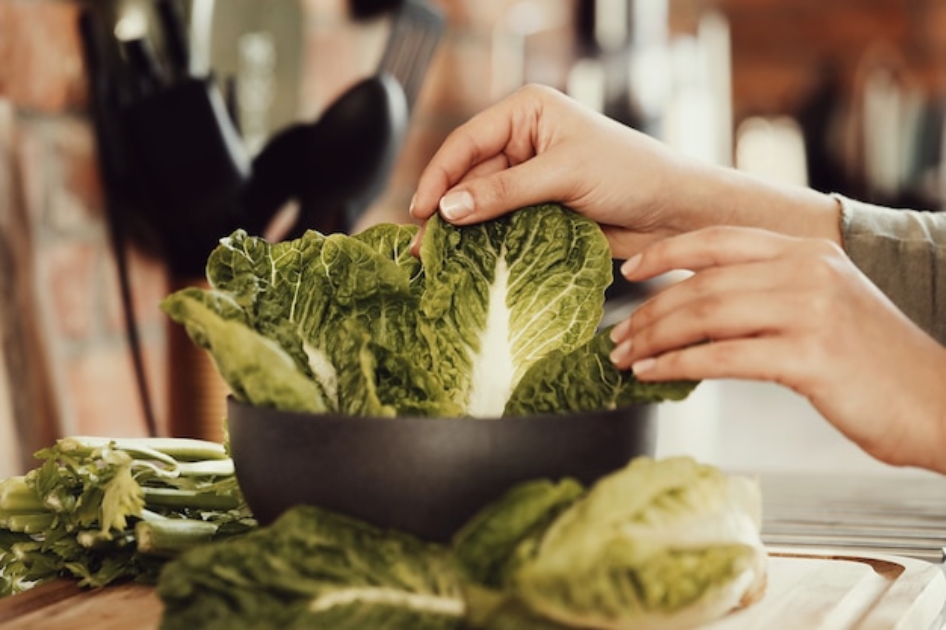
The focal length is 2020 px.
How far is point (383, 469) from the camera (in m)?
1.03
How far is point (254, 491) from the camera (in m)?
1.08
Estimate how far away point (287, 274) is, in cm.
115.3
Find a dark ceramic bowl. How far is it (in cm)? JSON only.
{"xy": [420, 460], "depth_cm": 103.1}
